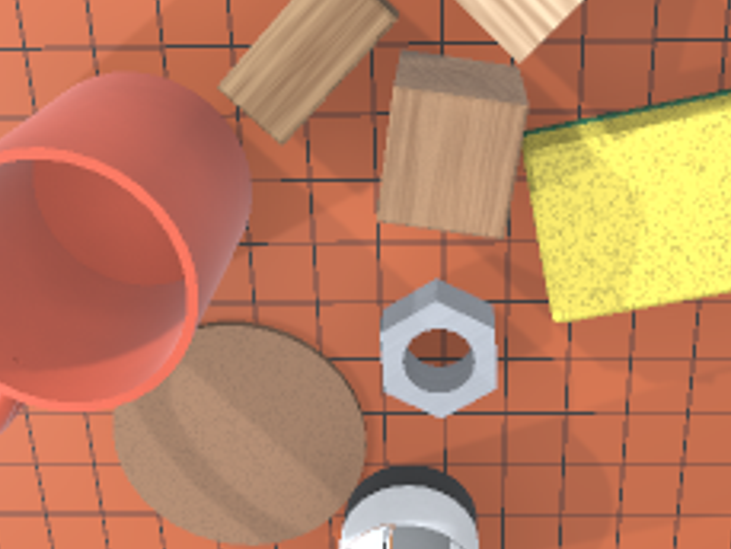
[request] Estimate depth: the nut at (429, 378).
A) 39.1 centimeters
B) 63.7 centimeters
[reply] A
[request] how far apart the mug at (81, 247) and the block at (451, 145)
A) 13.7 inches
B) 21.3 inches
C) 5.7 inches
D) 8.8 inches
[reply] C
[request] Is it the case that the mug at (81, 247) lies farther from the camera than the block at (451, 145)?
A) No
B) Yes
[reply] B
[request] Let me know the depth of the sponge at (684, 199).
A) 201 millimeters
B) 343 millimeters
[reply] B
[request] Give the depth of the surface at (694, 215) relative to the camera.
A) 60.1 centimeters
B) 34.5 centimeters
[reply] B
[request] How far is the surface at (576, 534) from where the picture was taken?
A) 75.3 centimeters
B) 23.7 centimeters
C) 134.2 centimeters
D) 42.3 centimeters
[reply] D
